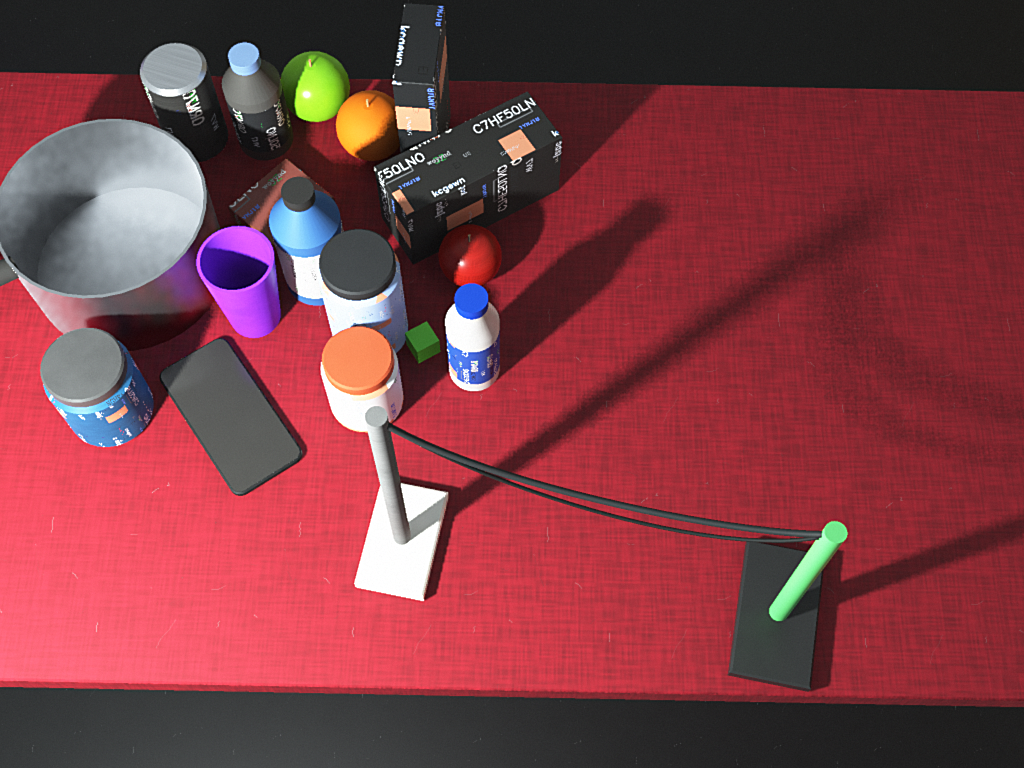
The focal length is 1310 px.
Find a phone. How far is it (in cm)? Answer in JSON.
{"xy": [230, 416], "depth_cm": 126.5}
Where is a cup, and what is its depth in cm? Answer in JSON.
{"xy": [241, 269], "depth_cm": 128.8}
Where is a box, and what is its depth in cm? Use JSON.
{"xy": [469, 175], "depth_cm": 128.1}
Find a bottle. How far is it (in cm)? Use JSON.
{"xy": [303, 235], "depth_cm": 122.0}
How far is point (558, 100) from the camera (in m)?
1.44
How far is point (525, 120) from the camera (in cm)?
130.9
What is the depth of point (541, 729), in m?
2.01
